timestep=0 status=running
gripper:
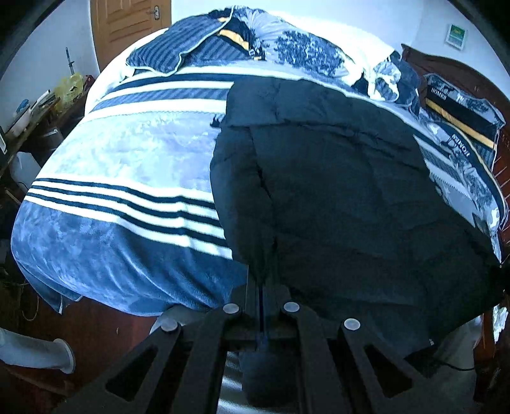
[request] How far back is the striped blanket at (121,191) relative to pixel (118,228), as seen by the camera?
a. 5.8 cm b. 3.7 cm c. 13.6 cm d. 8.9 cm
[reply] b
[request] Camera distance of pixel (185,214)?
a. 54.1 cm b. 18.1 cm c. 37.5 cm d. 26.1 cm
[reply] d
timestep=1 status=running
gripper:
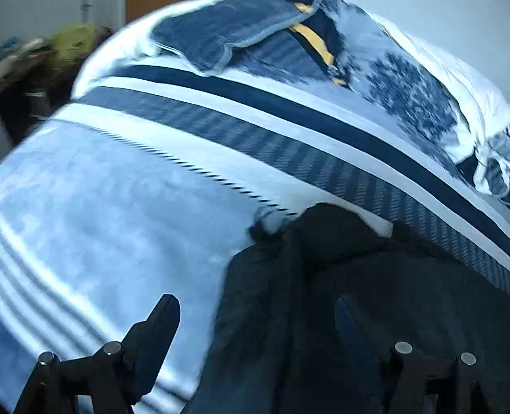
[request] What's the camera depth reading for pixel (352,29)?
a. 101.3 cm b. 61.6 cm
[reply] b
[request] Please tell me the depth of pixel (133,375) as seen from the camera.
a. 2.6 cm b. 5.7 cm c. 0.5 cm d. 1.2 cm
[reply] b
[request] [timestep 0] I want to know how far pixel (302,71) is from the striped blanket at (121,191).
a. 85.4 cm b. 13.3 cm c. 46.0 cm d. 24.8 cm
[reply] a
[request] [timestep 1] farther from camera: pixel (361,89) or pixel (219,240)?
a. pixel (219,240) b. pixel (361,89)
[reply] b
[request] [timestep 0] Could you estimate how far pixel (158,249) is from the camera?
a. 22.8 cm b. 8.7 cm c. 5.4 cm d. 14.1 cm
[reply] a
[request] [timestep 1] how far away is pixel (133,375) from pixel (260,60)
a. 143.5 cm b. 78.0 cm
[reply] b
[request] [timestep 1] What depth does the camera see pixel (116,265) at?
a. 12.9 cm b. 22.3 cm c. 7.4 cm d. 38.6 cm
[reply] b
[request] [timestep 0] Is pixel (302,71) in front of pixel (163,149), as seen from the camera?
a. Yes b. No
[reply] b
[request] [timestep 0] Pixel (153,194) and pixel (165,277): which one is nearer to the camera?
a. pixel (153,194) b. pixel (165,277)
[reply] b
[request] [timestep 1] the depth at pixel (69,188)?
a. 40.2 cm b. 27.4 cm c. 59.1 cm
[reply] b
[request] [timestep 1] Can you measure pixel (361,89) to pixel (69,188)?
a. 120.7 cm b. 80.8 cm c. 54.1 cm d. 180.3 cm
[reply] b
